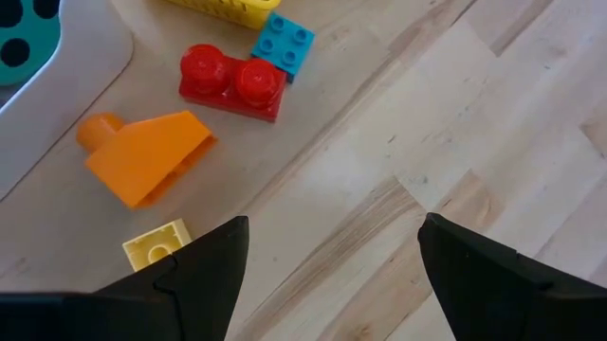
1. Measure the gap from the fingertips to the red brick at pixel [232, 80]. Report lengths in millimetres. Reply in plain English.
Right now, the red brick at pixel [232, 80] is 117 millimetres from the gripper tips.
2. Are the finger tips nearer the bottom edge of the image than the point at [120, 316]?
No.
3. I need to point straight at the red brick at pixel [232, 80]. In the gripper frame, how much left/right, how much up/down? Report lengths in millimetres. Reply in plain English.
In gripper coordinates, pointing the fingers straight at the red brick at pixel [232, 80] calls for a shift of 54 millimetres left and 45 millimetres up.
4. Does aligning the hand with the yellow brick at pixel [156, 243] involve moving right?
no
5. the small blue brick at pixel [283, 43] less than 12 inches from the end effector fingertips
yes
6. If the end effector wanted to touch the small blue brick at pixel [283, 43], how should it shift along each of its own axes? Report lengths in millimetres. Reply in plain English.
Measured from the fingertips in the gripper's own frame, the small blue brick at pixel [283, 43] lies 25 millimetres left, 67 millimetres up and 117 millimetres forward.
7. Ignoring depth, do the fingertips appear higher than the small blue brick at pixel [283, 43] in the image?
No.
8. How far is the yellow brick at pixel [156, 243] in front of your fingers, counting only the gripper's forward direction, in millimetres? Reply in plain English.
Along the gripper's pointing direction, the yellow brick at pixel [156, 243] lies ahead of the fingertips by 60 millimetres.
